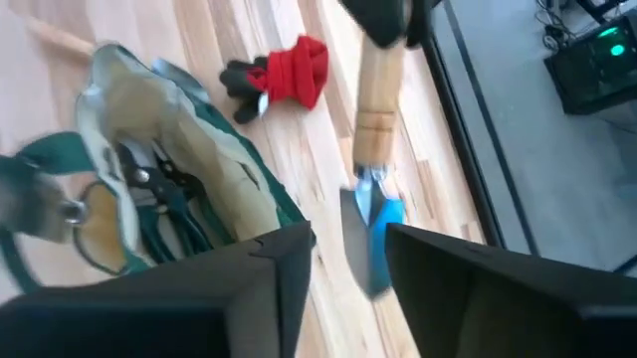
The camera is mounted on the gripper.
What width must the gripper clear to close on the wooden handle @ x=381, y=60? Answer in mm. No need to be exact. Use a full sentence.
The real-world width of the wooden handle @ x=381, y=60 is close to 17 mm.
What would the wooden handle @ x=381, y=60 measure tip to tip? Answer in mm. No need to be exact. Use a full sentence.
Taking its longest dimension, the wooden handle @ x=381, y=60 measures about 48 mm.
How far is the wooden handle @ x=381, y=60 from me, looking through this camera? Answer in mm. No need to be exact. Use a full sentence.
In this image, the depth of the wooden handle @ x=381, y=60 is roughly 129 mm.
